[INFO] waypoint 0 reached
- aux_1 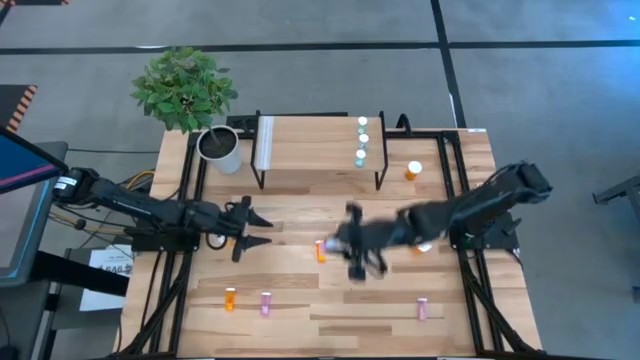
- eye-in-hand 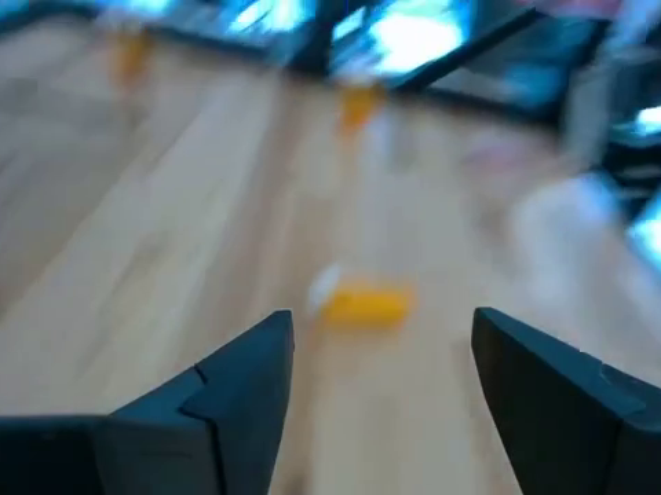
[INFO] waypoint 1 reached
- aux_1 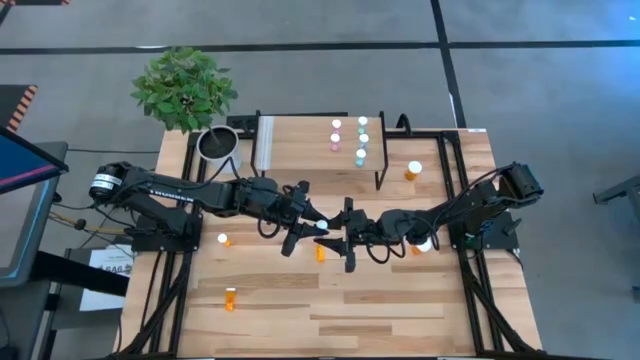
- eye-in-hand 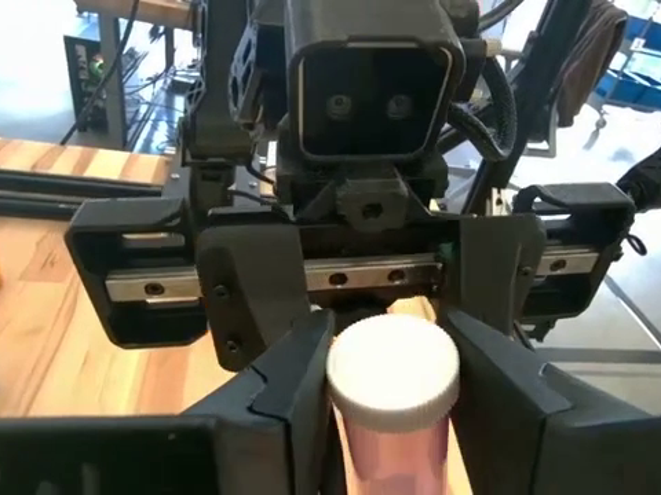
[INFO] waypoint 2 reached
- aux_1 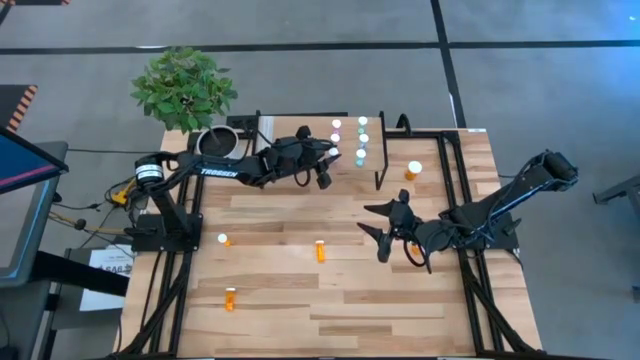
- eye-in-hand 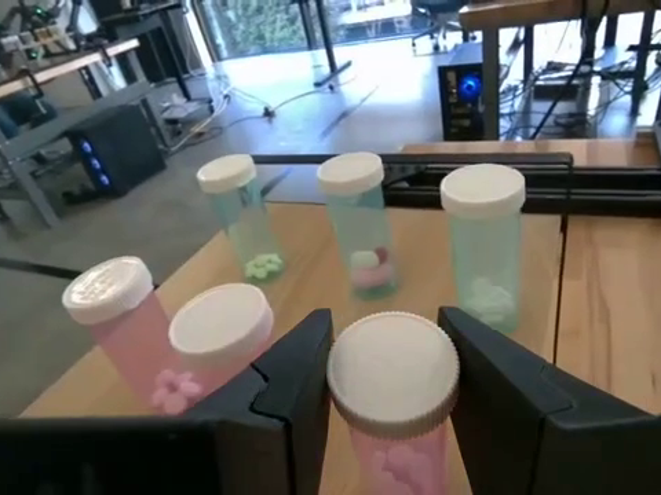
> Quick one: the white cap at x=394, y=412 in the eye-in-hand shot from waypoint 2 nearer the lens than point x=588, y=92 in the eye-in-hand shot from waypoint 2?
Yes
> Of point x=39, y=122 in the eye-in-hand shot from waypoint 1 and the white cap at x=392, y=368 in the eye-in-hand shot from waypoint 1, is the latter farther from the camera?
No
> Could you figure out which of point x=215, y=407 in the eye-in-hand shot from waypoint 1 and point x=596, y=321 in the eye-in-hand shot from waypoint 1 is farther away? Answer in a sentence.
Comparing point x=596, y=321 in the eye-in-hand shot from waypoint 1 and point x=215, y=407 in the eye-in-hand shot from waypoint 1, the more distant object is point x=596, y=321 in the eye-in-hand shot from waypoint 1.
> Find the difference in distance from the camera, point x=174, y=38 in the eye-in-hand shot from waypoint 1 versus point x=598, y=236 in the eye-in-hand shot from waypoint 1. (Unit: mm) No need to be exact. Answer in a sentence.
With point x=598, y=236 in the eye-in-hand shot from waypoint 1 set to zero depth, point x=174, y=38 in the eye-in-hand shot from waypoint 1 sits at 2586 mm.
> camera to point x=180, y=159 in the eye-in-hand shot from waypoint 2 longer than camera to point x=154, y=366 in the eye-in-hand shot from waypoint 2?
Yes
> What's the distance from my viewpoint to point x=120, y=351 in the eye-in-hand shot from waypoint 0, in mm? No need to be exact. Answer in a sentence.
Looking through the camera, point x=120, y=351 in the eye-in-hand shot from waypoint 0 is about 243 mm away.
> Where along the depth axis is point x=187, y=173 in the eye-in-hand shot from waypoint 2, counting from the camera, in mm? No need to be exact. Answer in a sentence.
The distance from the camera to point x=187, y=173 in the eye-in-hand shot from waypoint 2 is 3075 mm.
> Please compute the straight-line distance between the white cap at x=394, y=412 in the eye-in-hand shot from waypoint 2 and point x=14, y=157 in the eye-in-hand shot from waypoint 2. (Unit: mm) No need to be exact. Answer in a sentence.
The vector from the white cap at x=394, y=412 in the eye-in-hand shot from waypoint 2 to point x=14, y=157 in the eye-in-hand shot from waypoint 2 has a length of 3249 mm.
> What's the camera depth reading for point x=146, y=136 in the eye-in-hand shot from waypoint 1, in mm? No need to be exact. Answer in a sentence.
Point x=146, y=136 in the eye-in-hand shot from waypoint 1 is at a depth of 2215 mm.
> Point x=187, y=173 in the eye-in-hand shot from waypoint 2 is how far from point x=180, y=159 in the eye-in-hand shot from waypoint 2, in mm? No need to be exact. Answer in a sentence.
Taking depth into account, point x=180, y=159 in the eye-in-hand shot from waypoint 2 and point x=187, y=173 in the eye-in-hand shot from waypoint 2 are 356 mm apart.
